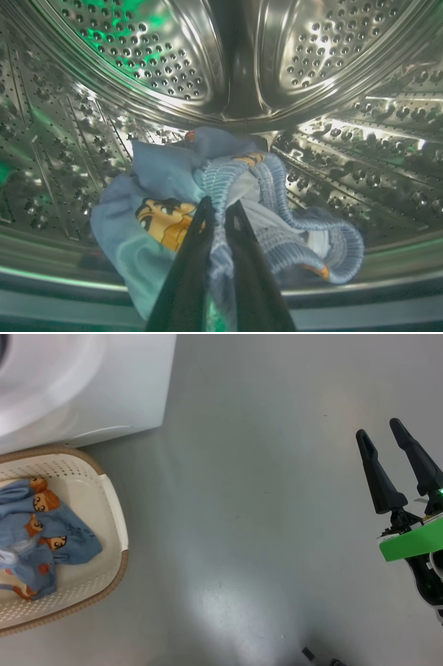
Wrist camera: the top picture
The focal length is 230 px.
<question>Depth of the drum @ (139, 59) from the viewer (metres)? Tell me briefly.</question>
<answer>The estimated depth of the drum @ (139, 59) from the camera is 0.323 metres.</answer>
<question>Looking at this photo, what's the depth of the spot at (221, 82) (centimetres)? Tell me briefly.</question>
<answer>The spot at (221, 82) sits 33.7 centimetres from the camera.</answer>
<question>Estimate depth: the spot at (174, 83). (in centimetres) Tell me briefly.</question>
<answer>The estimated depth of the spot at (174, 83) from the camera is 34.7 centimetres.</answer>
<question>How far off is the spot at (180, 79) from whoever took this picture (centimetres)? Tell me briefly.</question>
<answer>Seen from the camera, the spot at (180, 79) lies at a depth of 34.3 centimetres.</answer>
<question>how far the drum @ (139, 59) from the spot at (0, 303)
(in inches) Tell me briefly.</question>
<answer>Taking depth into account, the drum @ (139, 59) and the spot at (0, 303) are 12.1 inches apart.</answer>
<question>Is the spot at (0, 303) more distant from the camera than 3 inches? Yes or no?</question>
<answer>yes</answer>
